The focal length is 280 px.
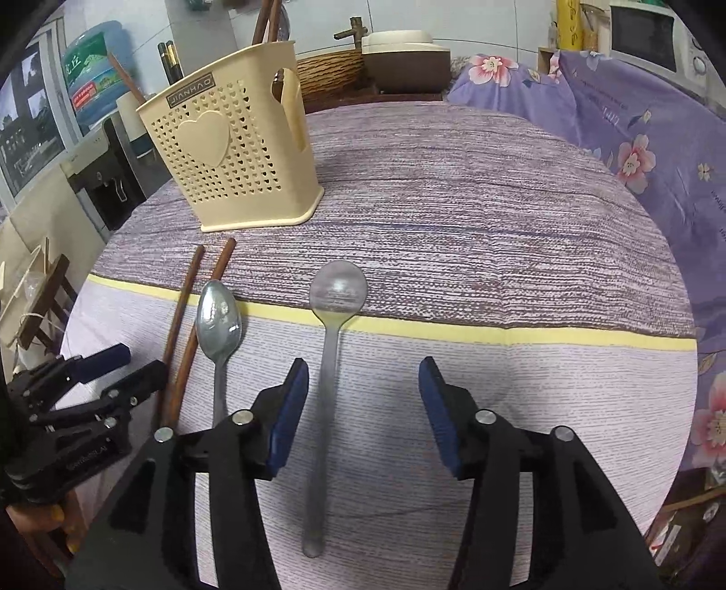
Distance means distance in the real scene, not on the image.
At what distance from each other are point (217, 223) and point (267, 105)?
142 mm

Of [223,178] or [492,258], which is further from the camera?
[223,178]

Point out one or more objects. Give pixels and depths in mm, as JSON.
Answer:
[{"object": "tablecloth", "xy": [499, 254], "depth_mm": 176}, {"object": "grey plastic spoon", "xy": [334, 338], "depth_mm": 155}]

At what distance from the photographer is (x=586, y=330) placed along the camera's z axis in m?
0.125

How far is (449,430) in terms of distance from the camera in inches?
2.79

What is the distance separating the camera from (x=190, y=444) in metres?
0.062

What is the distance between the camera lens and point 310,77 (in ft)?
1.970

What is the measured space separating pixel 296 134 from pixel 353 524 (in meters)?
0.253

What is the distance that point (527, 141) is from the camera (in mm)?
300

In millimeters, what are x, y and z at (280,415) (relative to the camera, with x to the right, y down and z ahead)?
(-26, 38, 78)

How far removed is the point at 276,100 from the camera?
155 millimetres

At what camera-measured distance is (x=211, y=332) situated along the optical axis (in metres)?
0.152

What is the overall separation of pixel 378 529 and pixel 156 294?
9.96 inches

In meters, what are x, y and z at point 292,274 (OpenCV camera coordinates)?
(-0.050, -0.013, 0.193)

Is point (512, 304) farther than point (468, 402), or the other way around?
point (512, 304)

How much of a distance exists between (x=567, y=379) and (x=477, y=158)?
10.15 inches

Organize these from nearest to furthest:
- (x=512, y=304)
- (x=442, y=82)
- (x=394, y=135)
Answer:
(x=512, y=304), (x=394, y=135), (x=442, y=82)

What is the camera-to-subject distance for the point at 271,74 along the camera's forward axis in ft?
0.454
